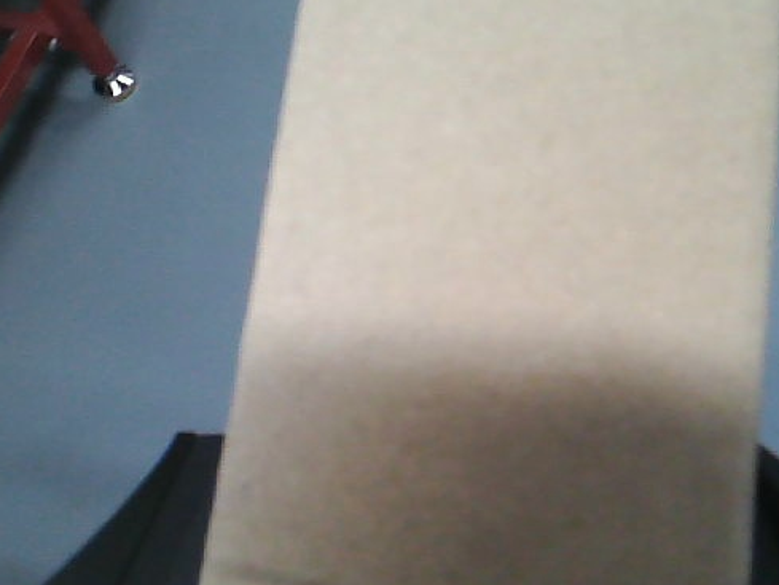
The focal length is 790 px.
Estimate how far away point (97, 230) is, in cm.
108.8
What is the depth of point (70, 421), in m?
1.018
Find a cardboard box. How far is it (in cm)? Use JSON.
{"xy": [526, 230], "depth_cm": 8.9}
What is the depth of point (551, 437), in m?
0.085
